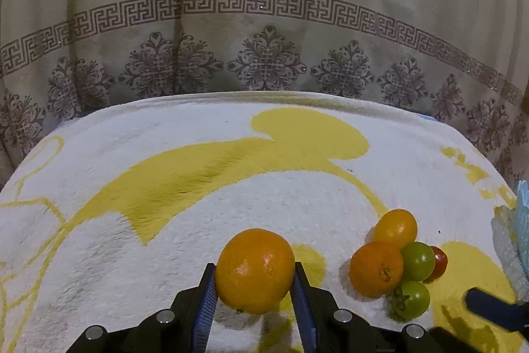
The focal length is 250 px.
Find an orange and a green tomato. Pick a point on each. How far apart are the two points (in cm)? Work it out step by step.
Orange: pixel (255, 267), depth ≈ 10.1 cm
Green tomato: pixel (419, 257), depth ≈ 13.7 cm
Offset in the image plane ≈ 11.2 cm
Depth offset = 13.7 − 10.1 = 3.6 cm
Total distance = √(offset in the image plane² + depth offset²) = √(11.2² + 3.6²) = 11.8 cm
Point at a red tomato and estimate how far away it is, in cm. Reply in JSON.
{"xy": [441, 257], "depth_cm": 15.0}
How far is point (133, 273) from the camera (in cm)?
14.8
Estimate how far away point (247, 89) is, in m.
0.408
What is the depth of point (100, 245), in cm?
15.5
